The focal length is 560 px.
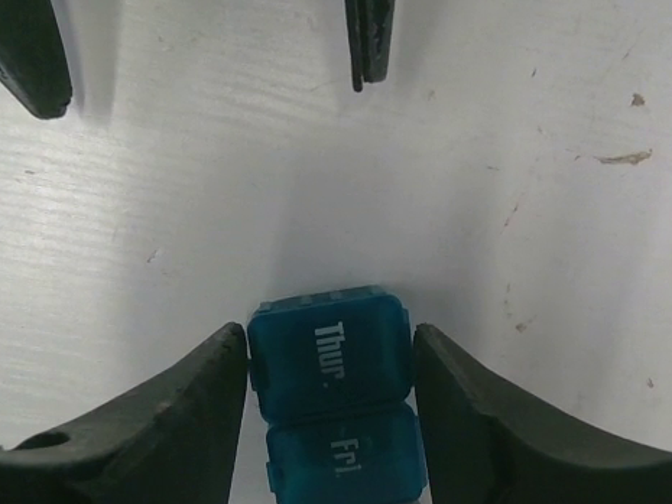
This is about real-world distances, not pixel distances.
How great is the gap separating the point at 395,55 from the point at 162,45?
6.1 cm

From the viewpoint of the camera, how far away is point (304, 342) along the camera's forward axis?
0.450ft

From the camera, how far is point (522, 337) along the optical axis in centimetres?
16.7

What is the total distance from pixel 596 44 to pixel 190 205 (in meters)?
0.120

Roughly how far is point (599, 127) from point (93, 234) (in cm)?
14.4

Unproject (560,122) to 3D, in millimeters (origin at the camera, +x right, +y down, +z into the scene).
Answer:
(63, -37, 159)

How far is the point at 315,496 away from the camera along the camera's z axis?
0.143m

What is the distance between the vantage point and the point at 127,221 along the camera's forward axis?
0.151m

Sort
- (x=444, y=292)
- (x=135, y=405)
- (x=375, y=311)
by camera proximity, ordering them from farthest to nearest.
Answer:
1. (x=444, y=292)
2. (x=375, y=311)
3. (x=135, y=405)

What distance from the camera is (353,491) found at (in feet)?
0.471

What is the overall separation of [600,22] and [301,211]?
3.85 inches

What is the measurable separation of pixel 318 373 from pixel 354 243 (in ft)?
0.128

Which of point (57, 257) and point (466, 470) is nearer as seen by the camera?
point (466, 470)

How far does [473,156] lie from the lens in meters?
0.158

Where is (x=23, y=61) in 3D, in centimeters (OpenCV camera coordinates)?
(-6.6, -4.0, 11.9)

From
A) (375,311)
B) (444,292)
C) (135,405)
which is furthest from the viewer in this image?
(444,292)

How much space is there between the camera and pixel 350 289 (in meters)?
0.157

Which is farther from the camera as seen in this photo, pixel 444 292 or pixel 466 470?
pixel 444 292

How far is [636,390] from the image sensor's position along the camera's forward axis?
173 mm

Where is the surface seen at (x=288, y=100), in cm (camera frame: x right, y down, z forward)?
(-1.3, -4.0, 15.1)

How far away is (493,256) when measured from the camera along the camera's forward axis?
0.162m

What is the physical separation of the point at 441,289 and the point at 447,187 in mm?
29
